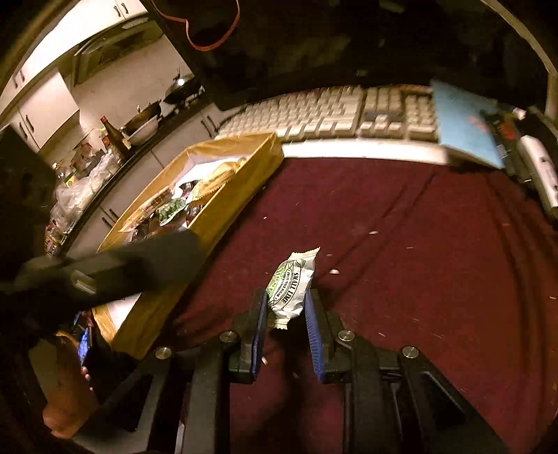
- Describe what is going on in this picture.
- A black two-fingered gripper is at a small white and green wrapped packet above a table with a dark red covering. A yellow box of wrapped items sits to the left, and a pale keyboard lies at the back below a dark screen. A kitchen counter with pans and white cupboards can be seen in the background.
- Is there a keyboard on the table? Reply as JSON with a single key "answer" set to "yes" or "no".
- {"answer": "yes"}
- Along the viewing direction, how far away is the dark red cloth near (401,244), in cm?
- 15.0 cm
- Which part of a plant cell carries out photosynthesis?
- The chloroplast
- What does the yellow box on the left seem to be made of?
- It seems to be made of cardboard.
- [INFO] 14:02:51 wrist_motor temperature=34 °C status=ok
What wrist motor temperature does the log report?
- 34 °C
